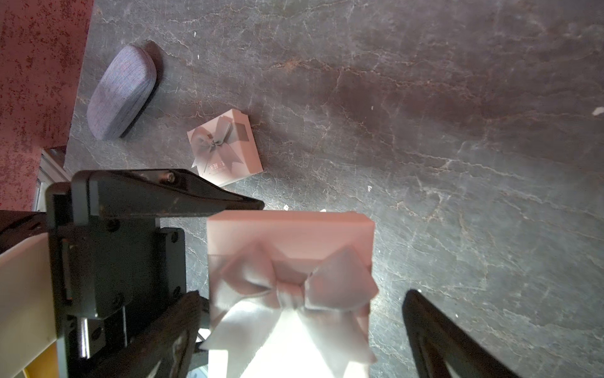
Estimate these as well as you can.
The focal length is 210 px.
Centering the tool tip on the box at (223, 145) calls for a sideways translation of 9.0 centimetres left.
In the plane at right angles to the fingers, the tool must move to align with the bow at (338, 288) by 1.5 centimetres right and 1.7 centimetres up.
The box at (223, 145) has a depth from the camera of 24.9 centimetres.
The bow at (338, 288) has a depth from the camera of 8.3 centimetres.
